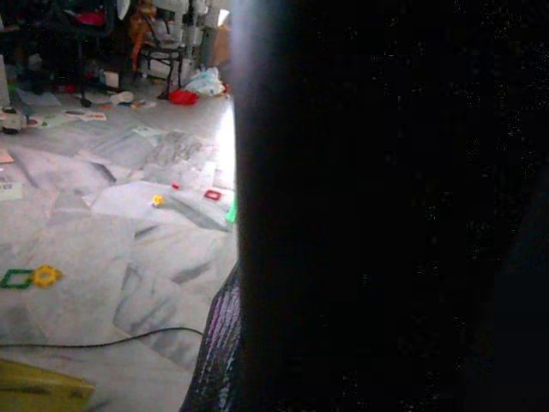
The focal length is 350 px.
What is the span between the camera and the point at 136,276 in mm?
1137

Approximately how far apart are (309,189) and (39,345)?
1.08 meters

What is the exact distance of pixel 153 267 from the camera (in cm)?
118.5

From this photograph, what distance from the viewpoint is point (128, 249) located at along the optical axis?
1229mm

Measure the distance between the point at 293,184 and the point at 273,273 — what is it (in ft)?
0.05

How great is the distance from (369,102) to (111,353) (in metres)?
1.04

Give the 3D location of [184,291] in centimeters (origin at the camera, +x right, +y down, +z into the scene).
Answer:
(-28.8, 28.2, 112.8)

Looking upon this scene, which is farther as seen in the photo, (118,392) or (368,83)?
(118,392)

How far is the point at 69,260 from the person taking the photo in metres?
1.13

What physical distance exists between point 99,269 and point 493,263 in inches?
49.00

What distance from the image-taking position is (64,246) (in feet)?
3.85

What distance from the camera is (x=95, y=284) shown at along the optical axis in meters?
1.07

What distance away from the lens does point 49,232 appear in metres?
1.21

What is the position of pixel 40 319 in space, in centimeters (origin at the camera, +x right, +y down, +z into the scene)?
(-62.6, 31.0, 94.0)

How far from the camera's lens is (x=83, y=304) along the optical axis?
1.01 m

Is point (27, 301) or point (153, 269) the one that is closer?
point (27, 301)

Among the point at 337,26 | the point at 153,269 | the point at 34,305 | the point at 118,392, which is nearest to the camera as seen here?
the point at 337,26

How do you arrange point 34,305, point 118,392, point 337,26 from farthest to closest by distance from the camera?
point 34,305 > point 118,392 > point 337,26

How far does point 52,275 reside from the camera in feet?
3.49

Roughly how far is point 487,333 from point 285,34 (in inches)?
2.27

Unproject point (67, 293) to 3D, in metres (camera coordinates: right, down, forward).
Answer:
(-0.606, 0.261, 1.024)

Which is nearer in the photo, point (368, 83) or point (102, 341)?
point (368, 83)
